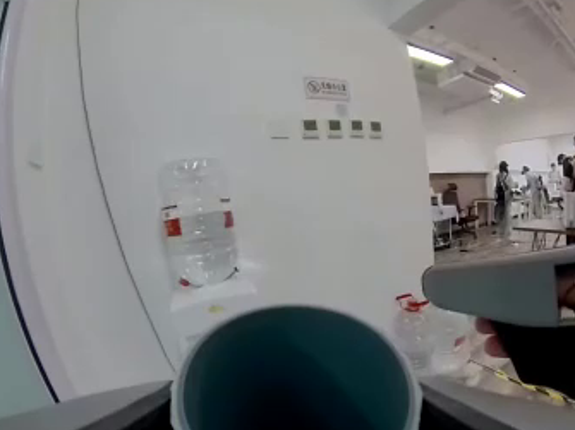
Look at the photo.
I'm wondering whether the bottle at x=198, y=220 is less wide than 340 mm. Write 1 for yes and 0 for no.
1
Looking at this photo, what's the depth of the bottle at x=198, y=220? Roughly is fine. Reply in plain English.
The z-distance from the camera to the bottle at x=198, y=220 is 842 mm.
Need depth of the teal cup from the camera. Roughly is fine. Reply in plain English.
The camera is separated from the teal cup by 105 mm.
